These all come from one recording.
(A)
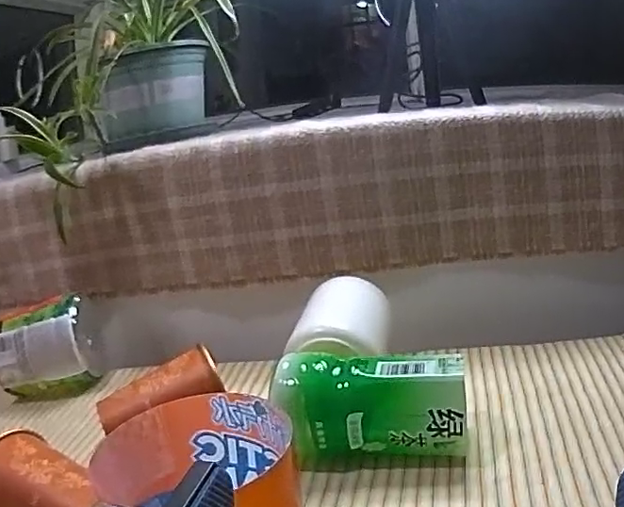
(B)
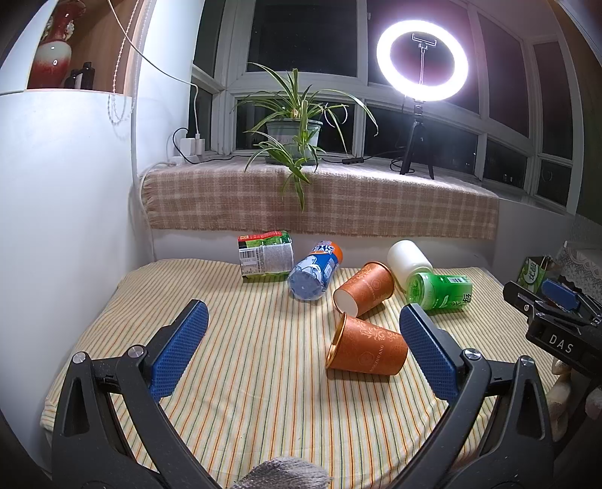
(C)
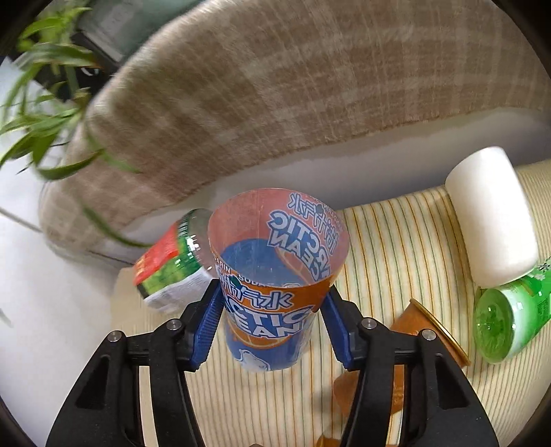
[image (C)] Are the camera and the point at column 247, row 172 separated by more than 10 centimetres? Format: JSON {"result": true}
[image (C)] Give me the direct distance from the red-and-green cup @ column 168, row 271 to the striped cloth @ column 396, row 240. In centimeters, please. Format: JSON {"result_cm": 19.0}
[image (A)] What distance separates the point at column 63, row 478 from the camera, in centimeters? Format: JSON {"result_cm": 27.2}
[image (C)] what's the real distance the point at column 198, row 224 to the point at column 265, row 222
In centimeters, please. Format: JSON {"result_cm": 8.5}
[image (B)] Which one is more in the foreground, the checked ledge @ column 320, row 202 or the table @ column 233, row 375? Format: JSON {"result": "table"}
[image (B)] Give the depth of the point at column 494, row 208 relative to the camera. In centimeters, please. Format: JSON {"result_cm": 47.2}
